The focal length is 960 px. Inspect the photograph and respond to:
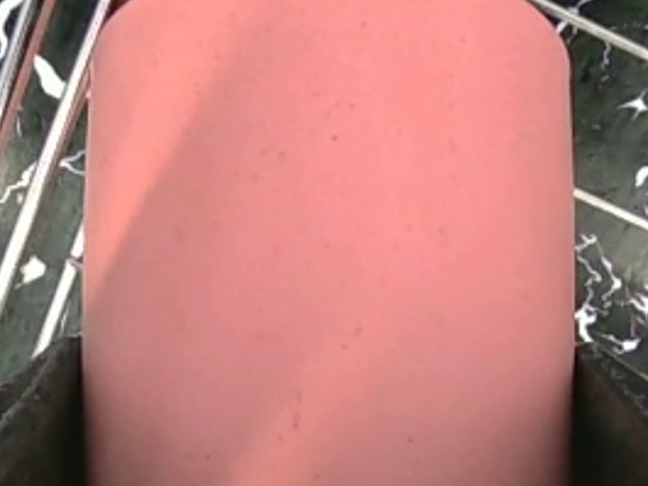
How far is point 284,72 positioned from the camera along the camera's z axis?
0.356 feet

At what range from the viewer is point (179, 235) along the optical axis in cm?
11.2

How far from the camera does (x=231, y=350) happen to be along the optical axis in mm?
108

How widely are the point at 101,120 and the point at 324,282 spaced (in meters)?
0.04

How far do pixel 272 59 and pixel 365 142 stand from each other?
0.01 metres

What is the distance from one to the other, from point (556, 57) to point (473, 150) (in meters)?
0.03

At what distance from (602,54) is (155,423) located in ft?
0.44

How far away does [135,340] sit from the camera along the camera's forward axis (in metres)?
0.12

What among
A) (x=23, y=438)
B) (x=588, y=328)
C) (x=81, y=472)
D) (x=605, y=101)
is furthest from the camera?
(x=588, y=328)

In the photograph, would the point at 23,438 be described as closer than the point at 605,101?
Yes

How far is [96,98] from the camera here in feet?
0.42

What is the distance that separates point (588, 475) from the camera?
0.13m

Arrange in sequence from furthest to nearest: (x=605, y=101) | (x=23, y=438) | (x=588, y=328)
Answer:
(x=588, y=328)
(x=605, y=101)
(x=23, y=438)

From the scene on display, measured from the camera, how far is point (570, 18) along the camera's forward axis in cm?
19.8

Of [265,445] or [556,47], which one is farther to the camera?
[556,47]

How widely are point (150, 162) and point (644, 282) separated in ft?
0.47

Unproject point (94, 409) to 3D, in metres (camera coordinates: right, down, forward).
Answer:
(-0.029, 0.021, 0.123)

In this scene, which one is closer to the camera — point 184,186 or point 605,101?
point 184,186

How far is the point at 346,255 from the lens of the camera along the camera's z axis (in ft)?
0.35

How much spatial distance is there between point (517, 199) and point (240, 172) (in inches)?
1.36

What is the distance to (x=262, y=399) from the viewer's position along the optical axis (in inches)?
4.17

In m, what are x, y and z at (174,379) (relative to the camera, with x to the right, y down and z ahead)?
(-0.017, 0.016, 0.110)

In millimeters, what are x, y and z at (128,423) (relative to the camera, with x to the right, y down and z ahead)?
(-23, 22, 115)
